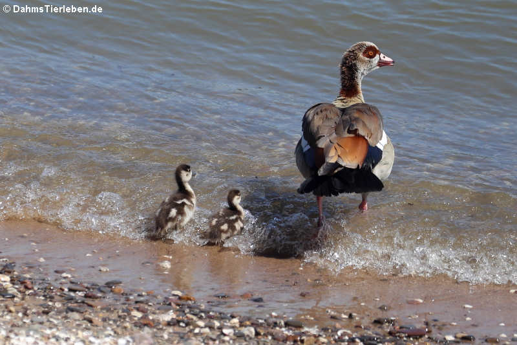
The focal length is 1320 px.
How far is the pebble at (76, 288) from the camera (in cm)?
1075.0
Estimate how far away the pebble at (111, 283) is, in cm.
1132.8
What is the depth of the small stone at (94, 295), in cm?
1045.3
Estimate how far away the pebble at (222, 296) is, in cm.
1123.4
